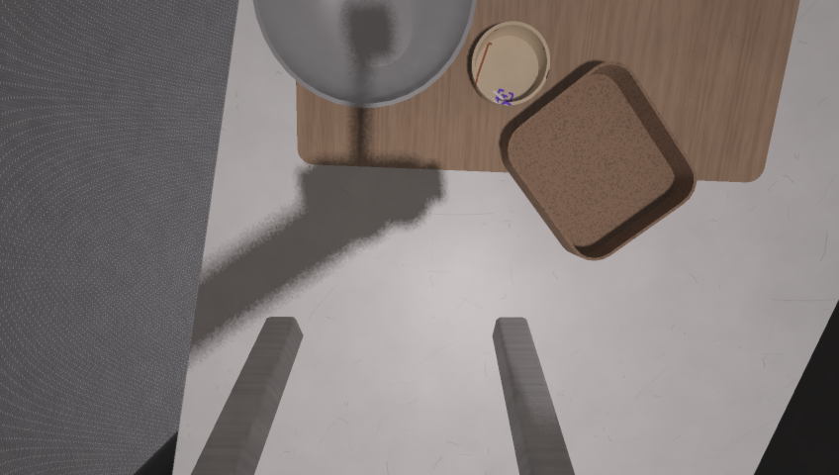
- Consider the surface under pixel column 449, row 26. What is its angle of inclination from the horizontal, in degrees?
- 54°
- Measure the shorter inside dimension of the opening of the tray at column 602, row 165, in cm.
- 11 centimeters
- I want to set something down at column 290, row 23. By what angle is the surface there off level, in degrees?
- 55°
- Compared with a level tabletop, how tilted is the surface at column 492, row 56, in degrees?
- 0°
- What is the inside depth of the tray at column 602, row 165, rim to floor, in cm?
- 2 centimeters
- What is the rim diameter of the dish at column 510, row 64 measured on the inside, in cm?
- 6 centimeters
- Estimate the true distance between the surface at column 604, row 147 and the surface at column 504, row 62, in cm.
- 11 centimeters
